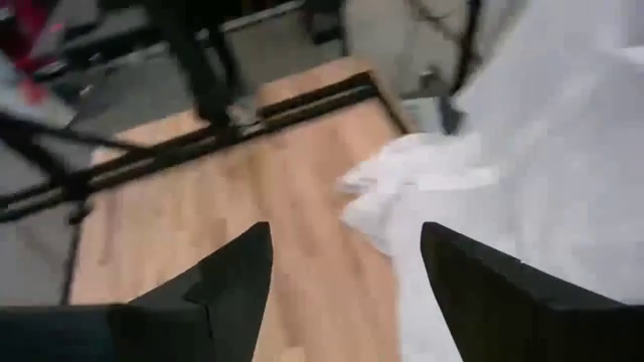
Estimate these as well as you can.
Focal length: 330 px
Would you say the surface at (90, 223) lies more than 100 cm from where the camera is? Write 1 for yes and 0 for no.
0
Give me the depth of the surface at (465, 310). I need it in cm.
8.0 cm
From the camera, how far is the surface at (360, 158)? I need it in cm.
68.4 cm
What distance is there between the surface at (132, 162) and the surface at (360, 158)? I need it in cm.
53.6 cm
